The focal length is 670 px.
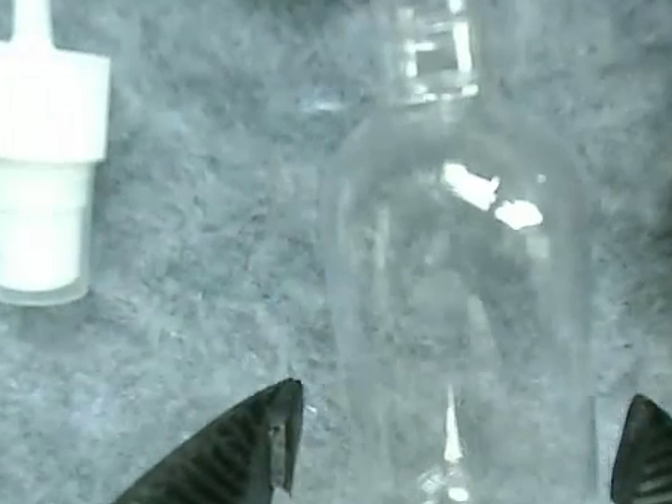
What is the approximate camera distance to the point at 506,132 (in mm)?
121

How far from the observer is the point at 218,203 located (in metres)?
0.126

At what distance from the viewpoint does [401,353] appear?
0.132 meters

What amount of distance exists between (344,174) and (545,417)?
6.4cm

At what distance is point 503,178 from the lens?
0.404ft

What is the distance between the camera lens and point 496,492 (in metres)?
0.138

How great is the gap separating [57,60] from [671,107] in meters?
0.104

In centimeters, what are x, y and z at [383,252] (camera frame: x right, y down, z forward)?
(0.9, 0.0, 12.7)

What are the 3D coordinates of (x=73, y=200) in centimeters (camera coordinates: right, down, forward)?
(-4.3, -0.8, 11.3)

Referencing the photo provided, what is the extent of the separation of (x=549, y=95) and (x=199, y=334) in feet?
0.262

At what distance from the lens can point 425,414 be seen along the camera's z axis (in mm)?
134

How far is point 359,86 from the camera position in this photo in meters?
0.121

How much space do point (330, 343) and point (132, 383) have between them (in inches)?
1.59

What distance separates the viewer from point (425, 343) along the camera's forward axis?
13.1cm

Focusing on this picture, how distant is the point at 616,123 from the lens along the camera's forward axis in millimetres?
121

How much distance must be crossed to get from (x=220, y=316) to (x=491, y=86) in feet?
0.219

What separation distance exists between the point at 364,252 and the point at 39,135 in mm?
58

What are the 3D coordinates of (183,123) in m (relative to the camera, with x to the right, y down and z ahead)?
(-0.027, -0.023, 0.123)
